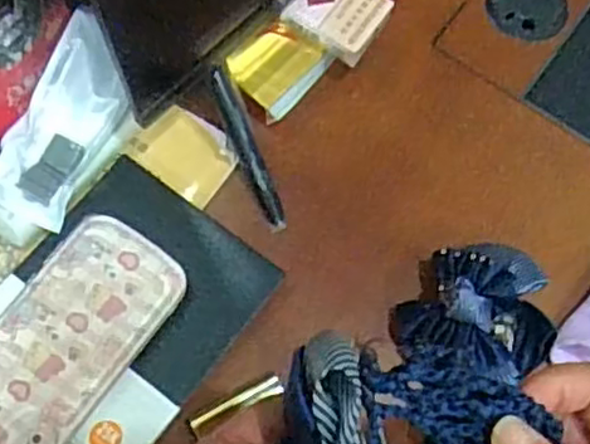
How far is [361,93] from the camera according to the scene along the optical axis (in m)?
0.609

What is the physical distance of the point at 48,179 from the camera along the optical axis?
54.8 centimetres

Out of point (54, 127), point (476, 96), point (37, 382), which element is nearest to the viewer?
point (37, 382)

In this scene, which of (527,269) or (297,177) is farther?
(297,177)

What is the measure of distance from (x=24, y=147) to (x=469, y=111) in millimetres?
318

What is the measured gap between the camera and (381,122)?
1.977 ft

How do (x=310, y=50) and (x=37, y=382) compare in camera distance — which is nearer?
(x=37, y=382)

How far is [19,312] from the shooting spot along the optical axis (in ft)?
1.662

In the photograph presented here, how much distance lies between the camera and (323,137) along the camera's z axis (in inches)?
23.41

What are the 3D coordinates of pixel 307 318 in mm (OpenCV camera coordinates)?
(8, 64, 539)

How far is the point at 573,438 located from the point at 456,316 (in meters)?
0.178

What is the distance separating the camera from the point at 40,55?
54.3cm

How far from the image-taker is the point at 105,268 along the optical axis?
1.700 ft

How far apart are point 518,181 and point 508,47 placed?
0.375ft

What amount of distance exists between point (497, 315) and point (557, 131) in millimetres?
163

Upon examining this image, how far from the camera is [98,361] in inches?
19.65

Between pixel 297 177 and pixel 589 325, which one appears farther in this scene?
pixel 297 177

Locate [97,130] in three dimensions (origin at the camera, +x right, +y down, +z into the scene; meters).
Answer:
(-0.135, -0.063, 0.559)

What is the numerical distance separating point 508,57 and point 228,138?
0.742 feet

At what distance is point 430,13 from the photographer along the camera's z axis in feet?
2.087

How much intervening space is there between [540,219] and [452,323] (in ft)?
0.387

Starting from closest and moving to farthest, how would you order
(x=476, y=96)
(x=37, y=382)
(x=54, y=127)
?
(x=37, y=382) → (x=54, y=127) → (x=476, y=96)

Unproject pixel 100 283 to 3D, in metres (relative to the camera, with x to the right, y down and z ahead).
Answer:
(-0.123, 0.039, 0.515)
